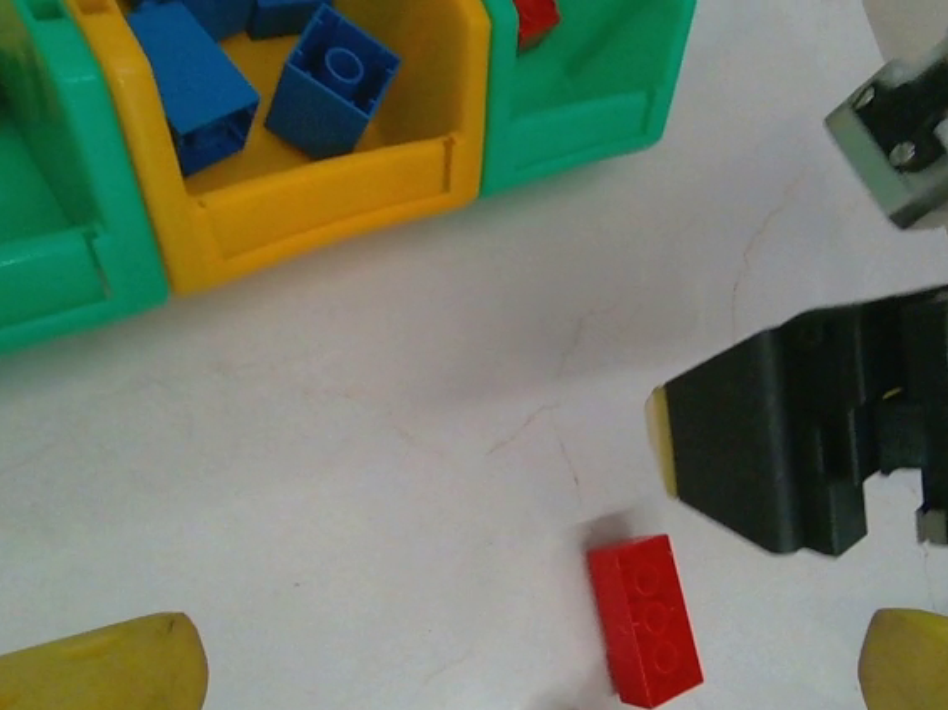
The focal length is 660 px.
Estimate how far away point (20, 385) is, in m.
0.20
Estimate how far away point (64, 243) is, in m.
0.17
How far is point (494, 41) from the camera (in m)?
0.22
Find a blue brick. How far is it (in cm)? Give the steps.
Position in the image: (339, 74)
Opposite edges: (295, 145), (363, 32)
Apparent span = √((363 − 295)² + (145 − 32)²) = 132 px
True span ≈ 4.7 cm
Distance from the camera = focal length × true span ÷ apparent span = 660 × 4.7 ÷ 132 = 23.5 cm
